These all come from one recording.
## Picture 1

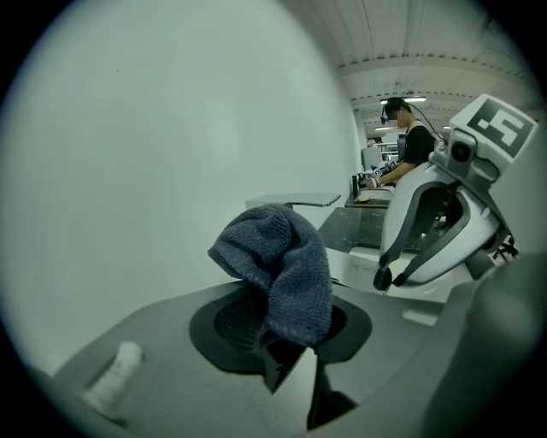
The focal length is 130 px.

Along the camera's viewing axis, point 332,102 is 26.4 in out.
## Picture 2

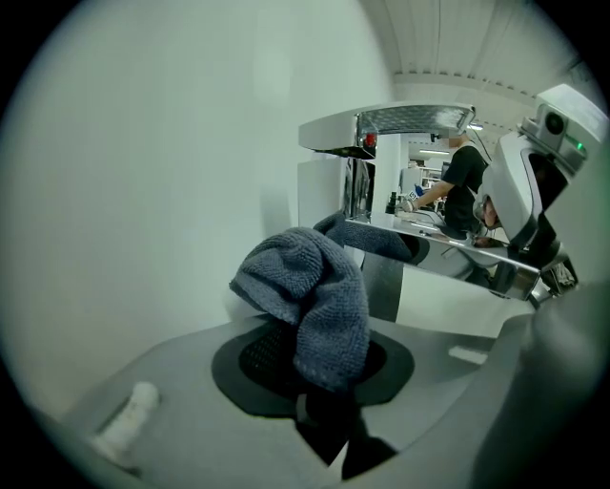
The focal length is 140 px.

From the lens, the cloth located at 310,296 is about 3.2 in away.
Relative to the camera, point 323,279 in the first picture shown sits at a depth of 2.4 in.
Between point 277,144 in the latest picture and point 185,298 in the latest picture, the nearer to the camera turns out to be point 185,298 in the latest picture.
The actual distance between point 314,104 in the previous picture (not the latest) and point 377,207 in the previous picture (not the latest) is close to 27.4 in.
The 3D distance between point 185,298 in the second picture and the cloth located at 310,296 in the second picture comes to 3.4 in.
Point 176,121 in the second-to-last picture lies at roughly 4.3 in from the camera.
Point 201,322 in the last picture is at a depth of 3.5 in.
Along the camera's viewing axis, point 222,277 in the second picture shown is 4.0 in out.
